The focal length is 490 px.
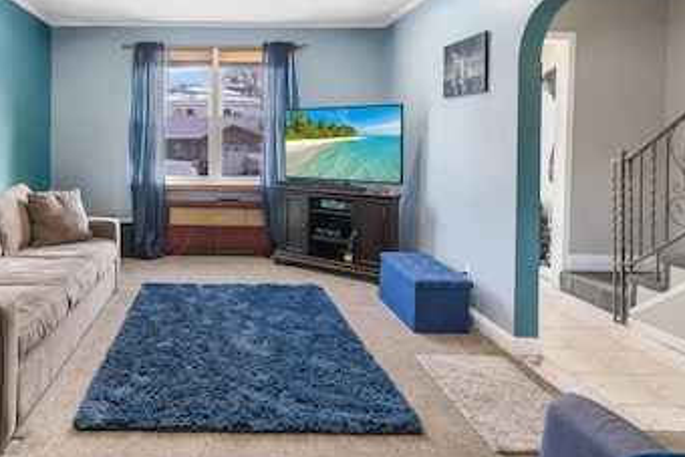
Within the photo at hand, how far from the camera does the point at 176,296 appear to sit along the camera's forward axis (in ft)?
12.4

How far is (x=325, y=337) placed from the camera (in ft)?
10.9

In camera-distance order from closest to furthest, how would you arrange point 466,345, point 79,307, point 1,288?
point 1,288, point 79,307, point 466,345

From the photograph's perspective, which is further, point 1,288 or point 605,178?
point 605,178

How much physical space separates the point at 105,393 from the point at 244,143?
3.56m

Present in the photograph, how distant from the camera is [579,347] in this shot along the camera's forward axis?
3.71m

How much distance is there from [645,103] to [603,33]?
74 cm

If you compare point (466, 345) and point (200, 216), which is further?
point (200, 216)

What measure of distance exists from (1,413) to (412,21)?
4.41 metres

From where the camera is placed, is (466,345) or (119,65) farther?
(119,65)

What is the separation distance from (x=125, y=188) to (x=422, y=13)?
11.4 feet

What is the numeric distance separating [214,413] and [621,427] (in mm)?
1566

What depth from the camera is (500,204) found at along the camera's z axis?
345 centimetres

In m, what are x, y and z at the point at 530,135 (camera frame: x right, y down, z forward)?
(1.06, -0.58, 3.22)

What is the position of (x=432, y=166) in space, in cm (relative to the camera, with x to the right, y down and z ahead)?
(70, -57, 448)

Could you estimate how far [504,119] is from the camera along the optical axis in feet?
11.0

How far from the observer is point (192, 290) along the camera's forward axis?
3.98 metres

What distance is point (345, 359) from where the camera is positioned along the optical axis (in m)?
3.03

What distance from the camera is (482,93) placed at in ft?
11.7

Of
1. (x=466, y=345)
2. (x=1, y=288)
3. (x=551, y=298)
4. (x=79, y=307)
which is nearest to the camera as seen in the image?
(x=1, y=288)

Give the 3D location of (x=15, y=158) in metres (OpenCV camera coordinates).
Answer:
(-2.99, -0.62, 3.87)

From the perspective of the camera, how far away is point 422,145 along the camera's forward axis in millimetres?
4657

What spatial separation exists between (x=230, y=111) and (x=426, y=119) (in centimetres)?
213
